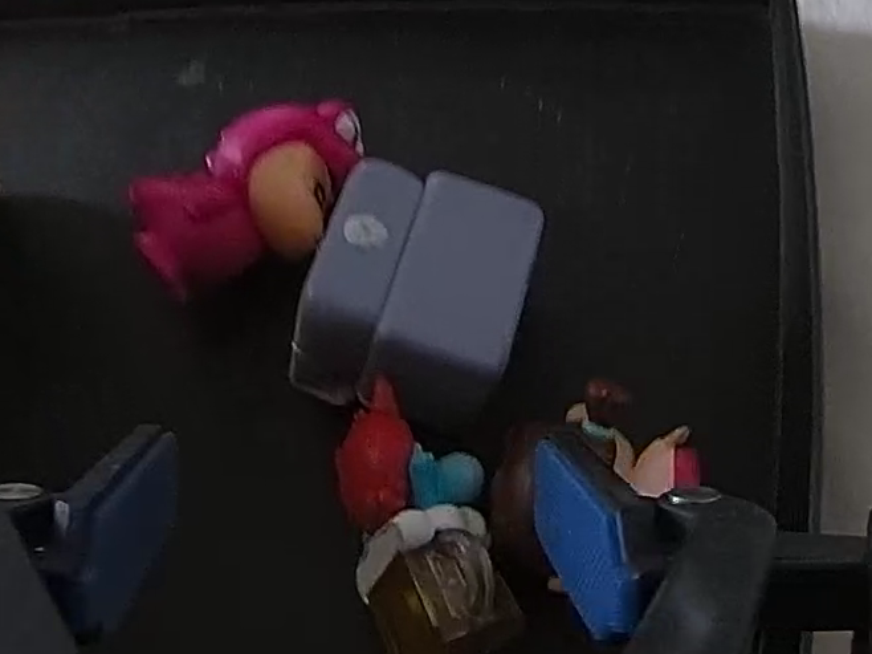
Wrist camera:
[request] Suppose someone pokes the pink figurine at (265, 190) so it slides left in the picture; does it go toward the centre or away from the centre of the frame?
[reply] away from the centre
[request] Which vertical edge of the frame is the closest one to the pink figurine, left or right?
[reply] left
